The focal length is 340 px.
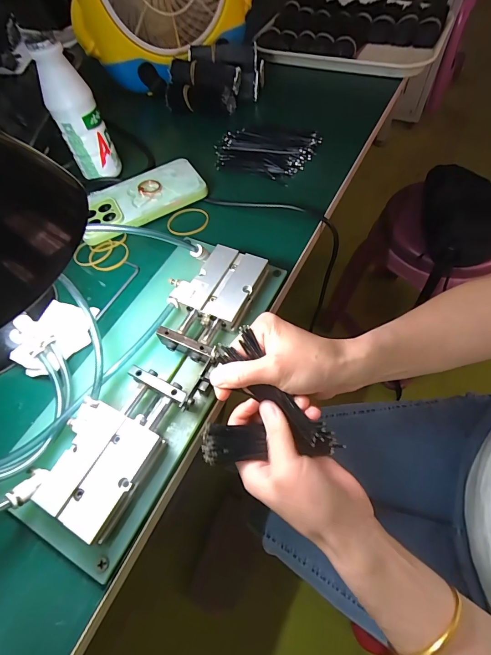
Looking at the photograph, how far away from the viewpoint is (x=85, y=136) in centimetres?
39.1

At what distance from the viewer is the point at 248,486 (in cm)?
24.7

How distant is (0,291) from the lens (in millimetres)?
158

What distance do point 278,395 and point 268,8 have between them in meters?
0.94

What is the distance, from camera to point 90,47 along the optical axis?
48.4cm

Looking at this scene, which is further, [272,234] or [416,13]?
[416,13]

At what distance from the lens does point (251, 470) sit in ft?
0.82

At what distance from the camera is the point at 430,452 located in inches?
17.64

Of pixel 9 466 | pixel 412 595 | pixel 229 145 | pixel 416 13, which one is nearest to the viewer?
pixel 412 595

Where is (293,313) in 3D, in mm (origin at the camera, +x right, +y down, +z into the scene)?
(156, -47, 1107)

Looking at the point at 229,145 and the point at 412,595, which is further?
the point at 229,145

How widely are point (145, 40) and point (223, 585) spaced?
3.504 ft

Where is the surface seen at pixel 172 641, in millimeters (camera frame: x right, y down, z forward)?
(-156, 668, 721)

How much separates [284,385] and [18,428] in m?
0.22

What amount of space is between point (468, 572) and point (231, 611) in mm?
637

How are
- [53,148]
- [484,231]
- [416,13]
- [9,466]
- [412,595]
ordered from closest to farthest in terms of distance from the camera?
1. [412,595]
2. [9,466]
3. [53,148]
4. [416,13]
5. [484,231]

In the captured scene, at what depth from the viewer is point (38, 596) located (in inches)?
8.50

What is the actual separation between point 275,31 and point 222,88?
198mm

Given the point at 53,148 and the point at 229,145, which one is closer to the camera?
the point at 229,145

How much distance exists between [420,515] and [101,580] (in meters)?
0.42

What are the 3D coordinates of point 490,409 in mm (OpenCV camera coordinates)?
(320, 107, 442)

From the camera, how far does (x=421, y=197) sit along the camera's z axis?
75.8cm

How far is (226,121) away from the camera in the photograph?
0.51 m
